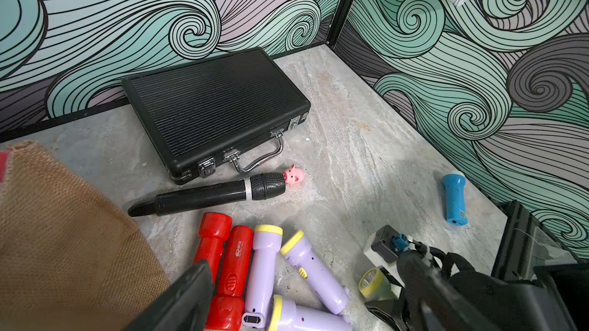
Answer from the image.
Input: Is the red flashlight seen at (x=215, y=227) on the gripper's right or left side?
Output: left
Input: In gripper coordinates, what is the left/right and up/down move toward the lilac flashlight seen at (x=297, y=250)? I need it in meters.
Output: left: 0.016 meters, down: 0.205 meters
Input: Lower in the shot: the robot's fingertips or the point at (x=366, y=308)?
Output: the point at (x=366, y=308)
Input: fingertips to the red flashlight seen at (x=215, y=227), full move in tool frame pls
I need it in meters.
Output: left: 0.136 meters, down: 0.165 meters, forward: 0.171 meters
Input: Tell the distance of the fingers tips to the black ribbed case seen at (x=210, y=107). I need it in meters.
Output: 0.369 meters
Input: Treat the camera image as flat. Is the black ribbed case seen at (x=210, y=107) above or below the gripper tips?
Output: above
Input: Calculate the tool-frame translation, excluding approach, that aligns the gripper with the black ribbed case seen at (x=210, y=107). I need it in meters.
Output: left: 0.177 meters, down: 0.042 meters
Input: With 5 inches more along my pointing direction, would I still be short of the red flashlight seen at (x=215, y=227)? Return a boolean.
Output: true
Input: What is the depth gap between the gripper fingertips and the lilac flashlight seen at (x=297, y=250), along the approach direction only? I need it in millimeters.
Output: 166 millimeters
